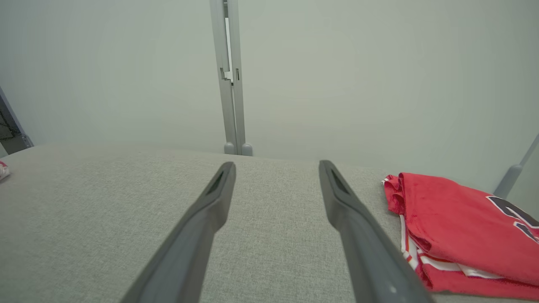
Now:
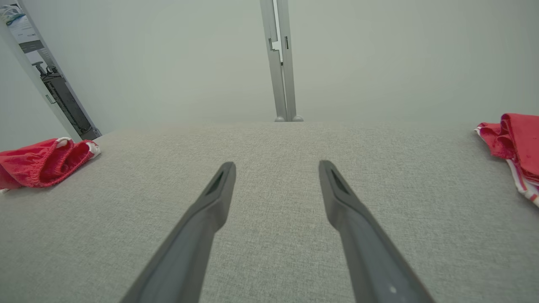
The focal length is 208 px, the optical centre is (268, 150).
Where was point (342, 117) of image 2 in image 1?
[287, 148]
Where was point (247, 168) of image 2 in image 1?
[160, 210]
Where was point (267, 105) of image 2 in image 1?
[217, 130]
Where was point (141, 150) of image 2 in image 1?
[55, 176]
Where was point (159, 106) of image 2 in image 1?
[101, 119]
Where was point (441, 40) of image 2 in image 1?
[372, 90]
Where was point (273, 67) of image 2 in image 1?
[223, 91]
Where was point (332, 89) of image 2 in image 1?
[279, 121]
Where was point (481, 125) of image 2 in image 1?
[388, 177]
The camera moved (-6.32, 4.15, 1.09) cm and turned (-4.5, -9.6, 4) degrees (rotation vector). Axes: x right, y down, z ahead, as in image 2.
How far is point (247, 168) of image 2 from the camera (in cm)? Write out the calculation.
Same point in image 1: (160, 210)
Lens distortion: small
With the camera's turn undone = (160, 210) rotated by (4.5, 9.6, -4) degrees = (206, 195)
Shift in x = 206 − 247 = -41 px
Pixels from centre = 206 − 268 = -62 px
Depth = (focal length × move right − pixels from centre × move ahead) / shift = (208 × (-6.32) − (-62) × 1.09) / (-41) = (-1314.56 − (-67.58)) / (-41) = -1246.98 / (-41) = 30.4 cm
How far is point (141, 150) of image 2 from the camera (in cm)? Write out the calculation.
Same point in image 1: (55, 176)
Lens distortion: too large to triangulate
Depth ≈ 41.0 cm
